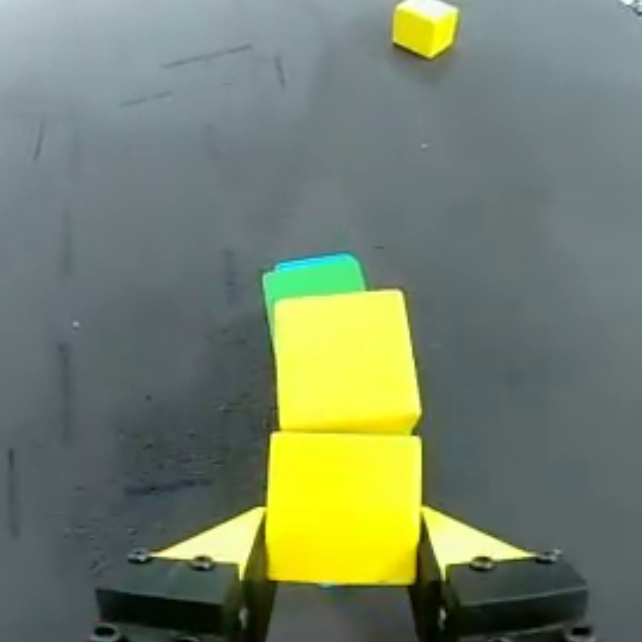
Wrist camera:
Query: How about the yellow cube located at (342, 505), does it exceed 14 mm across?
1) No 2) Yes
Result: 2
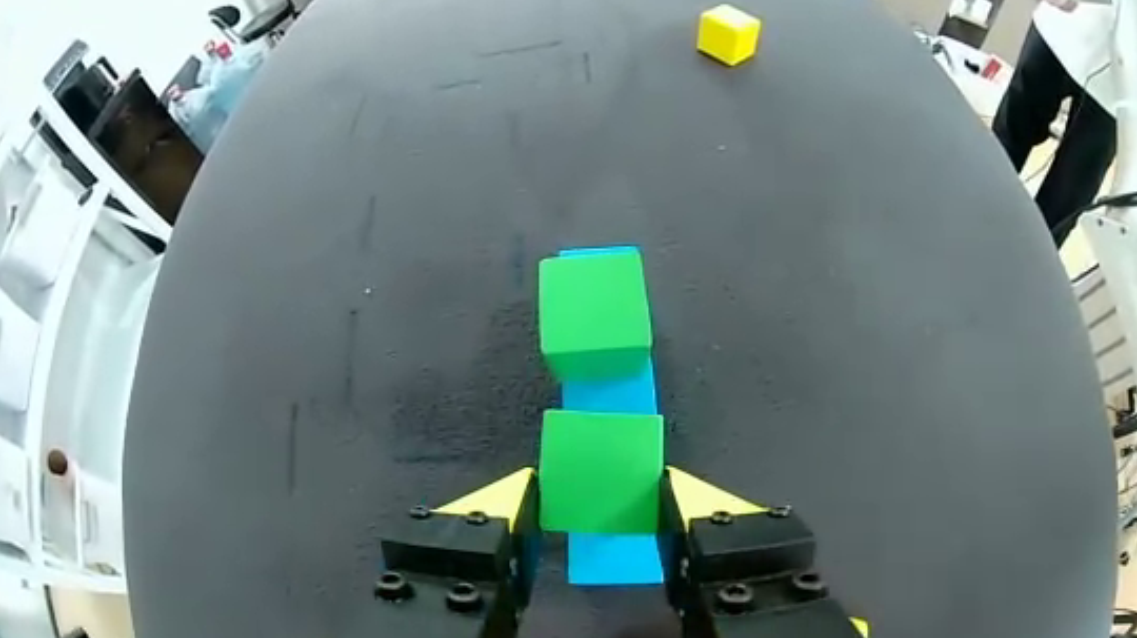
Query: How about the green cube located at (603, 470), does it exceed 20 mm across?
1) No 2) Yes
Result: 2
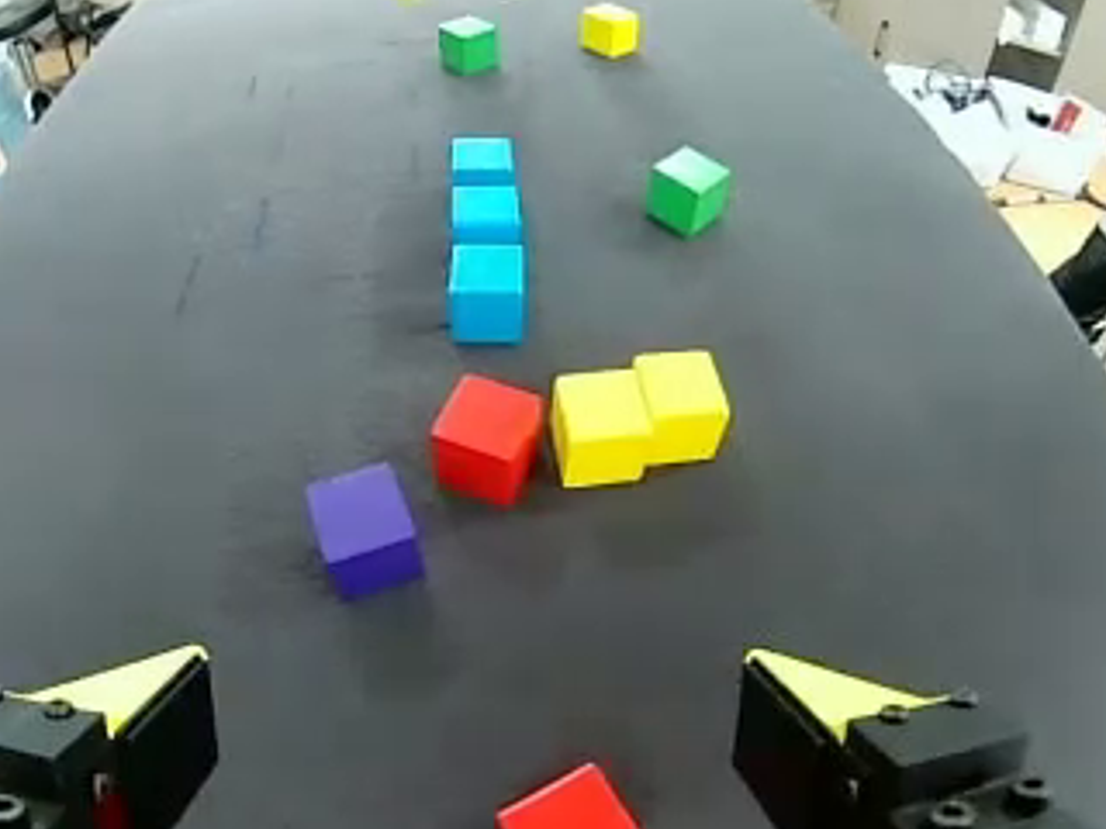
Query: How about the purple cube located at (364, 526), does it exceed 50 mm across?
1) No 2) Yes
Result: 1
